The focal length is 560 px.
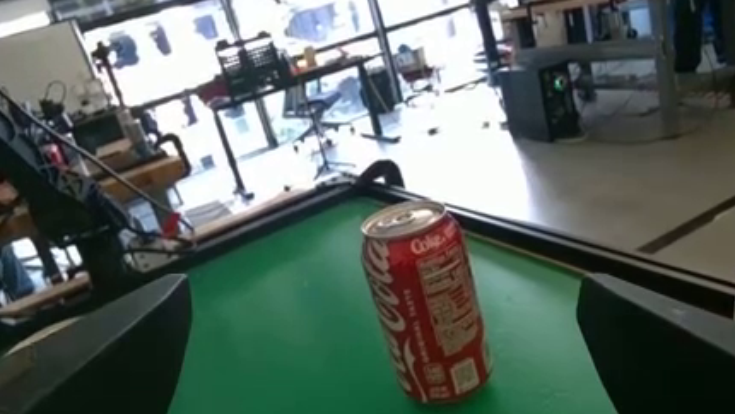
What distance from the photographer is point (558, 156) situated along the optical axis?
313.8 centimetres

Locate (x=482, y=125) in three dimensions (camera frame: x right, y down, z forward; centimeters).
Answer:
(82.7, -58.4, 402.7)

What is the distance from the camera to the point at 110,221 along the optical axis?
0.664 metres

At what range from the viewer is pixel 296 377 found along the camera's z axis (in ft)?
1.372

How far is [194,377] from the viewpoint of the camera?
0.450 m

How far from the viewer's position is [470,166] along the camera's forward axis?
3.281 m

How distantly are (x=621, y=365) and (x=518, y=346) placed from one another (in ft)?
0.960

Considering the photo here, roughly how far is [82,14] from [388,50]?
234.7 cm

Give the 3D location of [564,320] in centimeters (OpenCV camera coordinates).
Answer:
(14.0, 8.1, 39.5)

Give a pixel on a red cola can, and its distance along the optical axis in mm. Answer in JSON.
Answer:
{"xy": [428, 301], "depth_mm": 318}

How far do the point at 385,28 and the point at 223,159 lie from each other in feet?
5.751

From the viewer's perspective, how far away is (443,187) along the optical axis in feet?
10.118

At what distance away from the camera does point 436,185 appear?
314.2 cm

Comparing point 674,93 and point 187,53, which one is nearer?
point 674,93

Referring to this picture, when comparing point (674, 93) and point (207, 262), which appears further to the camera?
point (674, 93)

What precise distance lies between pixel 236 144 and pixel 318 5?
133.8 cm

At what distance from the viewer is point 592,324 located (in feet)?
0.366

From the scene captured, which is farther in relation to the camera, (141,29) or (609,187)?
(141,29)
